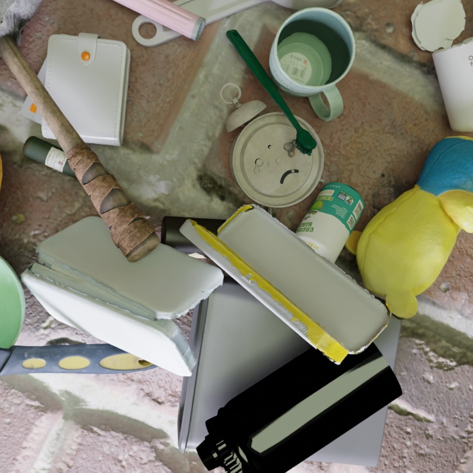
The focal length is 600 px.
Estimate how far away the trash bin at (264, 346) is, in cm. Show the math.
Edge pixels: (183, 379), (387, 411)
Real span ≈ 23.4 cm
Apparent span = √((387 − 183)² + (411 − 379)²) = 206 px
Depth = focal length × real span / apparent span = 600 × 23.4 / 206 = 68.2 cm
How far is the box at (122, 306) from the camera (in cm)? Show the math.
Edge pixels: (21, 278), (192, 353)
Real span ≈ 19.8 cm
Apparent span = √((192 − 21)² + (353 − 278)²) = 187 px
Depth = focal length × real span / apparent span = 600 × 19.8 / 187 = 63.5 cm
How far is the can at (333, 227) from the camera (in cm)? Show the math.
Edge pixels: (351, 186), (313, 249)
Real span ≈ 8.3 cm
Apparent span = √((351 − 313)² + (249 − 186)²) = 74 px
Depth = focal length × real span / apparent span = 600 × 8.3 / 74 = 67.3 cm
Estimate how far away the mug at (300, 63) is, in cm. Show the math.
Edge pixels: (320, 7), (321, 119)
Real span ≈ 12.3 cm
Apparent span = √((321 − 320)² + (119 − 7)²) = 112 px
Depth = focal length × real span / apparent span = 600 × 12.3 / 112 = 65.9 cm
